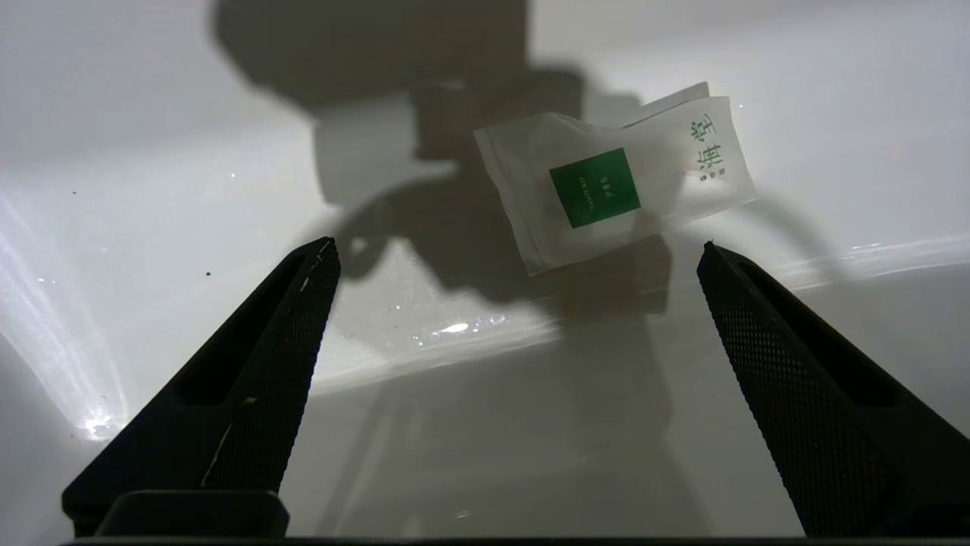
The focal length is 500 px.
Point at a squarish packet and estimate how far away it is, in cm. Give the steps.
Pixel: (614, 186)
Edge pixels: (503, 203), (735, 134)
Span in the image = sqrt((735 - 503)^2 + (203 - 134)^2) = 242 px
Actual span ≈ 8.9 cm
Depth = focal length * actual span / span in the image = 500 * 8.9 / 242 = 18.4 cm
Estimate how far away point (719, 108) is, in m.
0.176
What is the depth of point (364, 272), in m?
0.212
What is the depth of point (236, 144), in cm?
18.7
